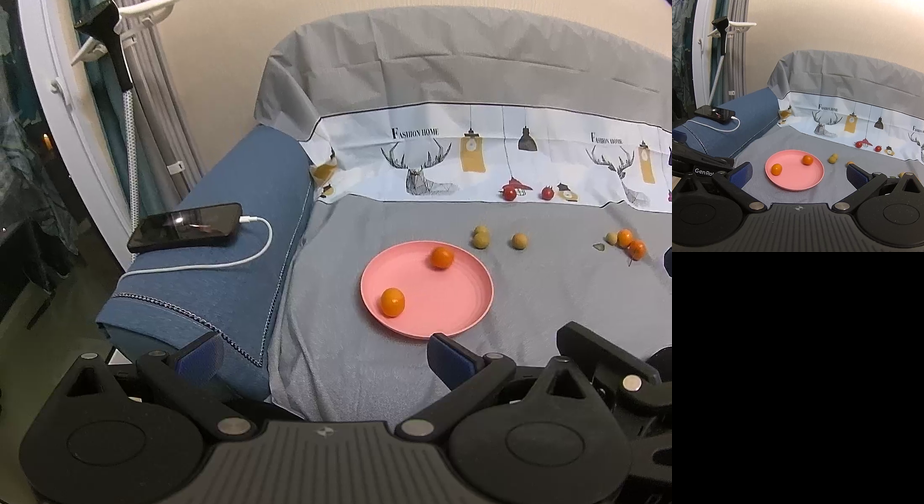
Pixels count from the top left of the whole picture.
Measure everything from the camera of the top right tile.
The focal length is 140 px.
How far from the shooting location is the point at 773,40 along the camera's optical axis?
0.983 metres

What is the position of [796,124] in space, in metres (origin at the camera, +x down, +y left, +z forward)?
(-0.007, 0.007, 0.802)

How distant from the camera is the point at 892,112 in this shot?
0.711 metres

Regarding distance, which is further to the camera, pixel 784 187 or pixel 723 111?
pixel 723 111

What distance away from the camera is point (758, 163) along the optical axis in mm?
501

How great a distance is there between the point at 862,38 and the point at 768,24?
0.725 m

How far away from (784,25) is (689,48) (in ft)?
3.949

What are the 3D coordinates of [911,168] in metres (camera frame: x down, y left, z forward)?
(0.187, -0.512, 0.485)

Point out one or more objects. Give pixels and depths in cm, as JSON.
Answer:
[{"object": "pink plate", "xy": [797, 178], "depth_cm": 45.7}, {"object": "black phone", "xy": [715, 112], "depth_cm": 46.5}]

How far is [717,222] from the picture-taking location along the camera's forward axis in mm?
40

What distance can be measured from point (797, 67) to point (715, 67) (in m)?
0.613

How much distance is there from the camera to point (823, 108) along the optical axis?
83.4 cm

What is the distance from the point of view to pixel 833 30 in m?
0.815

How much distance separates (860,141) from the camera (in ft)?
2.282

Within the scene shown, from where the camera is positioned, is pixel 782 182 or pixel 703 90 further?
pixel 703 90

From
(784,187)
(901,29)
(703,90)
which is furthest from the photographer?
(703,90)

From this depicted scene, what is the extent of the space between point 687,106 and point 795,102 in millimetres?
1730

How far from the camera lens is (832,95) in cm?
80.0
